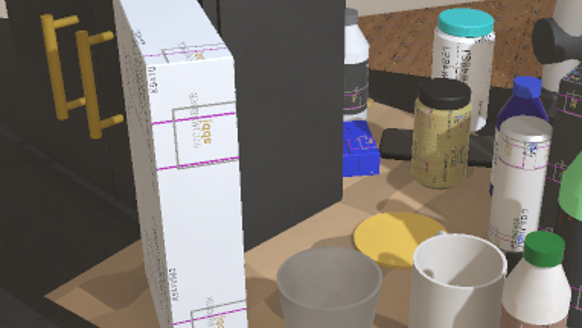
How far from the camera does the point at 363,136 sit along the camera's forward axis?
1.02 m

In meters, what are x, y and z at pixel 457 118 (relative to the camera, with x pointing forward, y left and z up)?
(0.913, -0.181, 0.050)

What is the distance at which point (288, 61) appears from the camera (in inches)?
31.91

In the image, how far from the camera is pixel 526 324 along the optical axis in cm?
62.6

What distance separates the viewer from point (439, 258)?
0.75 m

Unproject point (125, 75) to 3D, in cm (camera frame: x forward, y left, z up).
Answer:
(69.8, 12.9, 7.0)

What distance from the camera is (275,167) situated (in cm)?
84.9

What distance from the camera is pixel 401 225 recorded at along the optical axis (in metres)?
0.89

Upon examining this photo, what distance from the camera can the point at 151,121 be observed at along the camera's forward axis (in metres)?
0.56

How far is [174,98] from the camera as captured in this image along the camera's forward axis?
21.85 inches

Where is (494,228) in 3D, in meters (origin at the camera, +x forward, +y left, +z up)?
(0.848, -0.206, -0.065)

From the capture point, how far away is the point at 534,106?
0.88 m
